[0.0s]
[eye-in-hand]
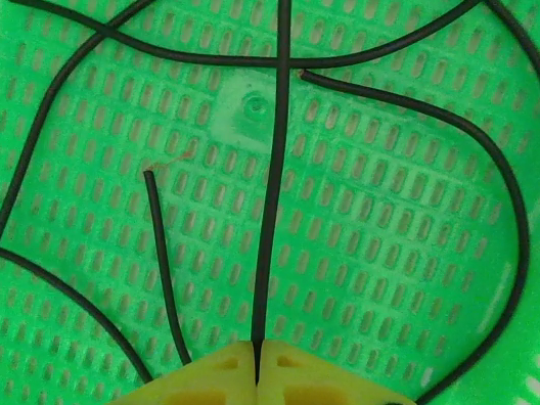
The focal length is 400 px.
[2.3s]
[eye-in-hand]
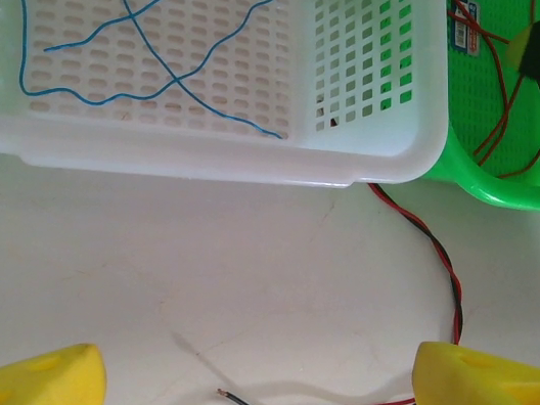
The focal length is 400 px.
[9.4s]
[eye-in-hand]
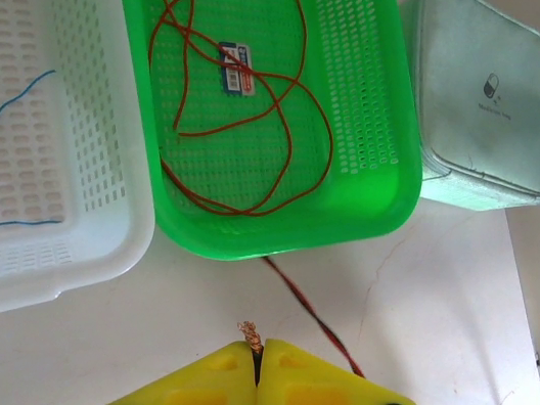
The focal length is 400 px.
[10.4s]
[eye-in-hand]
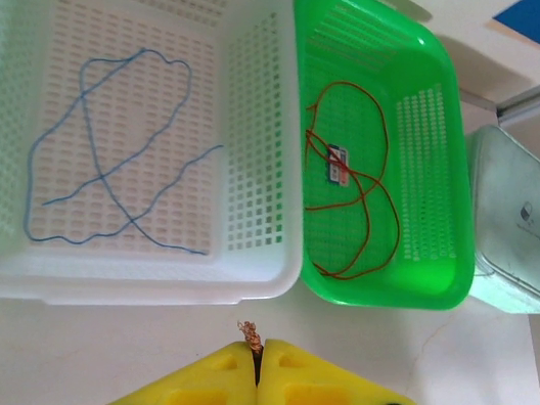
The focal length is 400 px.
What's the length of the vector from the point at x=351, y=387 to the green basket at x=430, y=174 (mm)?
About 529 millimetres.
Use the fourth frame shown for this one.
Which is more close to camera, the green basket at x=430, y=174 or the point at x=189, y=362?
The point at x=189, y=362.
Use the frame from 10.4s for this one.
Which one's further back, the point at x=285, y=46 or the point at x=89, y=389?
The point at x=285, y=46.
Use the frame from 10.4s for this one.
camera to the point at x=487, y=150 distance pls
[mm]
About 578 millimetres.
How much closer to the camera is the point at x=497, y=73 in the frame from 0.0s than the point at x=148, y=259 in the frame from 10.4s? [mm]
259 millimetres.
